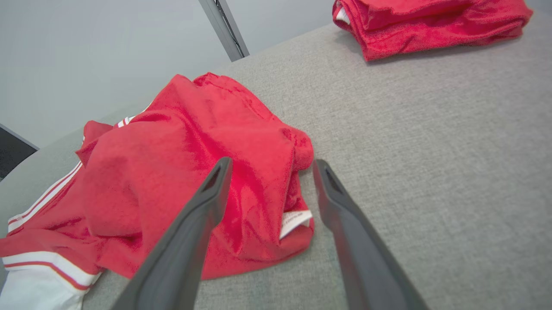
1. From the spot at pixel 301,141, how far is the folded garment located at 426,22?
Best guess: 17.3 cm.
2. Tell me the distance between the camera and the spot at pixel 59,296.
Around 16.4 cm.
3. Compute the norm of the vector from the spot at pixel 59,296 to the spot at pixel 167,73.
Straight line: 66.3 cm.
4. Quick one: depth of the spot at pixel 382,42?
I'd estimate 20.6 cm.
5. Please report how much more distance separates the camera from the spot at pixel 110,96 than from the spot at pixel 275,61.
42.5 cm, approximately.
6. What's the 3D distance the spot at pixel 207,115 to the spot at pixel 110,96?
Around 74.5 cm, point to point.
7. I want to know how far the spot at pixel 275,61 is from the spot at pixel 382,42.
Roughly 14.8 cm.
